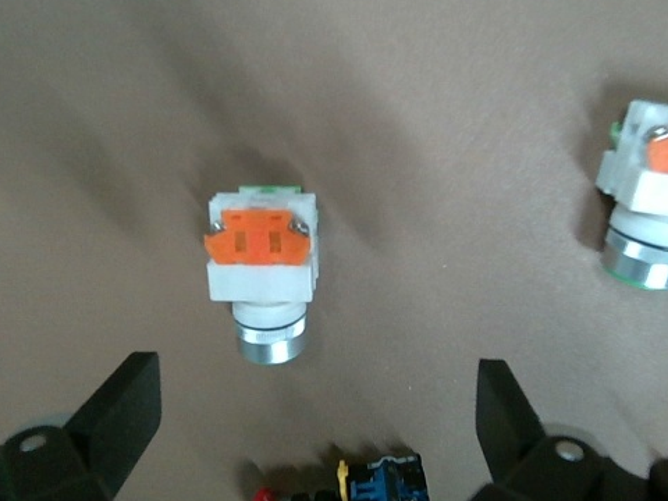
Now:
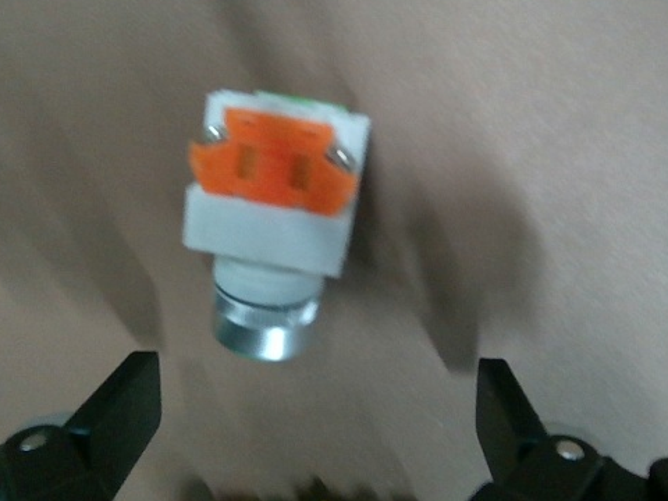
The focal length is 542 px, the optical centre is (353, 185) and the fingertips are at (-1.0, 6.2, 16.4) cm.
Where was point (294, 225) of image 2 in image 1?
[278, 275]
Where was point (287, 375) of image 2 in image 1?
[295, 370]
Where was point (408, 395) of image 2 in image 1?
[384, 371]
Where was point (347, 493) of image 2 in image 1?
[356, 451]
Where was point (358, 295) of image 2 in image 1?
[333, 306]
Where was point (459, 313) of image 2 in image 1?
[406, 305]
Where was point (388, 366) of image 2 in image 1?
[366, 352]
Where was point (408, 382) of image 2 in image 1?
[382, 361]
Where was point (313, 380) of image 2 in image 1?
[315, 371]
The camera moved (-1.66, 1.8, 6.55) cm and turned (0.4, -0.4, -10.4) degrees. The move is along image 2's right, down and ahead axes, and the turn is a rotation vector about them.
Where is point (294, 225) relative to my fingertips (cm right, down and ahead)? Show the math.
Match in image 1: (278, 275)
Lens distortion: small
With the camera's turn undone = (278, 275) rotated by (-0.4, 0.4, 10.4) degrees = (266, 264)
Disparity in y = 264 - 225 = 39 px
Pixels from centre = 264 - 185 = 79 px
Depth = (focal length * move down - pixels from centre * move ahead) / disparity = (542 * 1.8 - 79 * 6.55) / 39 = (975.6 - 517.45) / 39 = 458.15 / 39 = 11.7 cm
Right of the camera = (x - centre x) * depth / focal length = (294 - 353) * 11.7 / 542 = -1.3 cm
Down from the camera = (y - centre y) * depth / focal length = (225 - 185) * 11.7 / 542 = 0.9 cm
Offset = (right, down, depth) - fingertips = (-1.3, 0.9, 11.7) - (-1.0, 6.2, 16.4) = (-0.3, -5.3, -4.7) cm
Between the fingers? no
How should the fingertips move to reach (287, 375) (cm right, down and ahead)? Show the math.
Match in image 1: (295, 370)
Lens distortion: small
With the camera's turn undone = (295, 370) rotated by (-0.4, 0.4, 10.4) degrees = (266, 361)
Disparity in x = 266 - 287 = -21 px
Pixels from centre = 266 - 353 = -87 px
Depth = (focal length * move right - pixels from centre * move ahead) / disparity = (542 * (-1.66) - (-87) * 6.55) / (-21) = (-899.72 - (-569.85)) / (-21) = -329.87 / (-21) = 15.7 cm
Right of the camera = (x - centre x) * depth / focal length = (287 - 353) * 15.7 / 542 = -1.9 cm
Down from the camera = (y - centre y) * depth / focal length = (375 - 185) * 15.7 / 542 = 5.5 cm
Offset = (right, down, depth) - fingertips = (-1.9, 5.5, 15.7) - (-1.0, 6.2, 16.4) = (-0.9, -0.7, -0.7) cm
Between the fingers? yes
